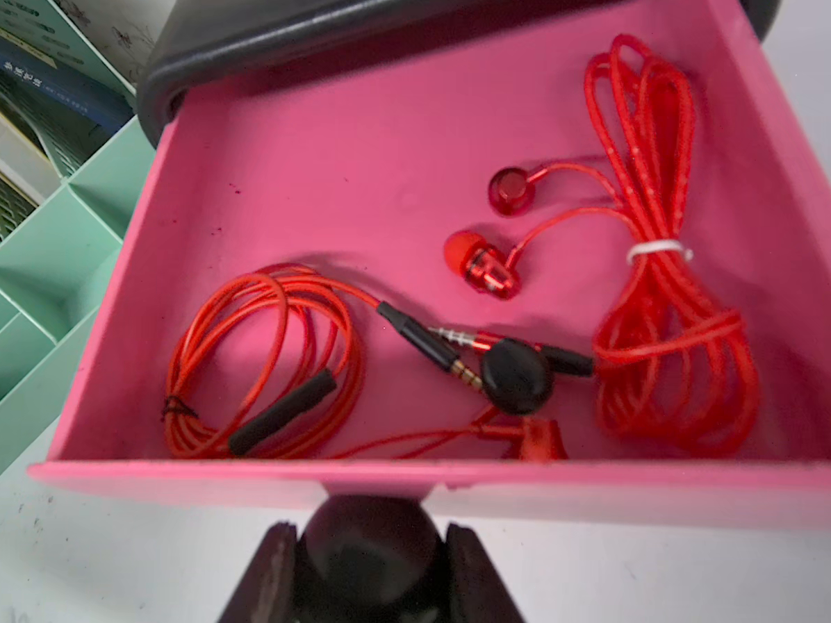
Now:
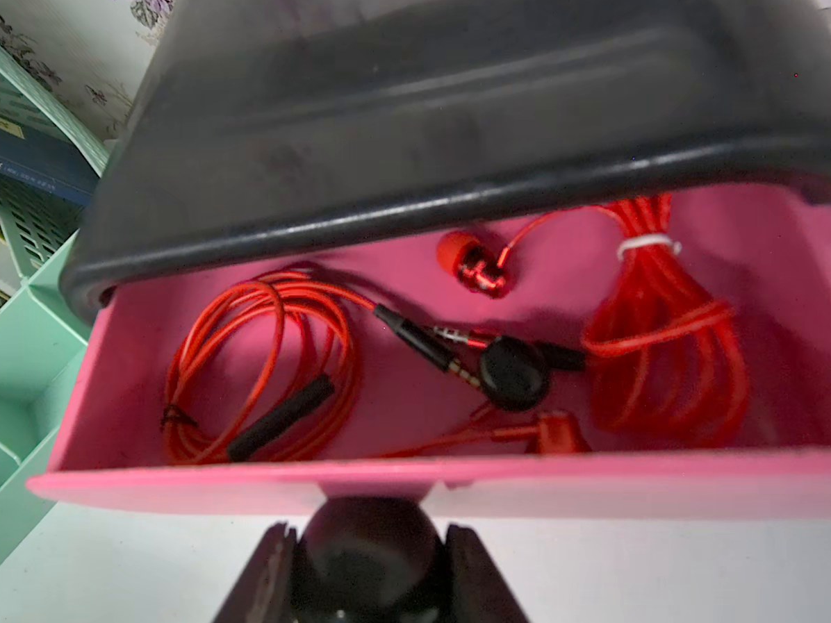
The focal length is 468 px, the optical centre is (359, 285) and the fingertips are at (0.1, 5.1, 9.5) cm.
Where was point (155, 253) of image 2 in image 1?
[225, 47]
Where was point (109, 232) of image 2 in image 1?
[181, 38]
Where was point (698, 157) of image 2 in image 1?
out of view
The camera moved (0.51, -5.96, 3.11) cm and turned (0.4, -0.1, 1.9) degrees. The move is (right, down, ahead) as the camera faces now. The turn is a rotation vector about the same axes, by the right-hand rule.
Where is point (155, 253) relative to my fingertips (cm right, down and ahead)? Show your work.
Same point in image 1: (225, 47)
Lens distortion: small, but non-square pixels can throw off triangulation
Estimated depth ≈ 11.4 cm
Right of the camera = (x − centre x) × depth ÷ focal length = (155 − 359) × 11.4 ÷ 468 = -5.0 cm
Down from the camera = (y − centre y) × depth ÷ focal length = (253 − 285) × 11.4 ÷ 468 = -0.8 cm
From the fingertips = (right, down, depth) − fingertips = (-5.0, -0.8, 11.4) − (0.1, 5.1, 9.5) = (-5.1, -5.9, 1.9) cm
Between the fingers? no
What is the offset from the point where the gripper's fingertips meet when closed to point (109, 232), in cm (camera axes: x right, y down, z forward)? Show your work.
Same point in image 1: (181, 38)
Lens distortion: small, but non-square pixels can throw off triangulation
Estimated depth ≈ 12.4 cm
Right of the camera = (x − centre x) × depth ÷ focal length = (109 − 359) × 12.4 ÷ 468 = -6.6 cm
Down from the camera = (y − centre y) × depth ÷ focal length = (232 − 285) × 12.4 ÷ 468 = -1.4 cm
From the fingertips = (right, down, depth) − fingertips = (-6.6, -1.4, 12.4) − (0.1, 5.1, 9.5) = (-6.7, -6.5, 2.9) cm
Between the fingers? no
